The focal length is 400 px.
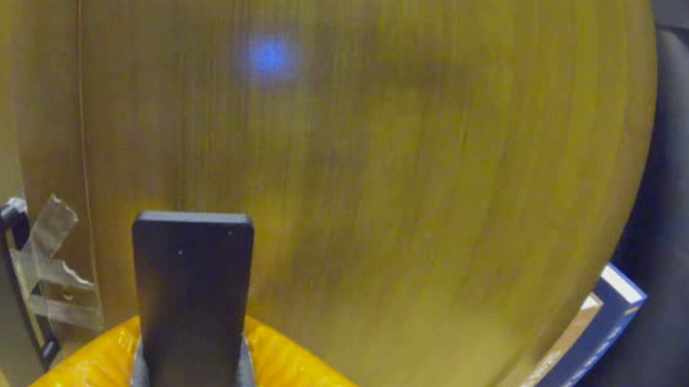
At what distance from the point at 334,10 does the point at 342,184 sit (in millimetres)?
70

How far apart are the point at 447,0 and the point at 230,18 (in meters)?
0.08

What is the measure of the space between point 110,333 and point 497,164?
0.17 meters

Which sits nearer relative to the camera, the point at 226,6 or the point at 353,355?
the point at 226,6

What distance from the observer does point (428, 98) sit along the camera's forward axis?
0.455 feet

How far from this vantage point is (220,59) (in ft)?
0.38

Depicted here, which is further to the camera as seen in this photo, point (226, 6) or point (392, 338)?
point (392, 338)

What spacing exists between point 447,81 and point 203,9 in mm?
92

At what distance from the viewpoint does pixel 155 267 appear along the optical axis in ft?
0.31

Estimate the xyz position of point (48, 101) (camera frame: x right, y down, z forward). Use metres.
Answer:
(-0.105, -0.039, 0.107)

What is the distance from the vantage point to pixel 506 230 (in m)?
0.17

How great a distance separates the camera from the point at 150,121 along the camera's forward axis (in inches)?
4.66

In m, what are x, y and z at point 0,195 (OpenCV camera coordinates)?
(-0.141, 0.004, 0.116)

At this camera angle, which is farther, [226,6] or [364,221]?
[364,221]

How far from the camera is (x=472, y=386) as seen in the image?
0.746ft

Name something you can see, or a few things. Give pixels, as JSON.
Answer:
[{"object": "book", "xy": [578, 355]}]

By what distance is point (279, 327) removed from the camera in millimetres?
165

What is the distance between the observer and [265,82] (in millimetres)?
123
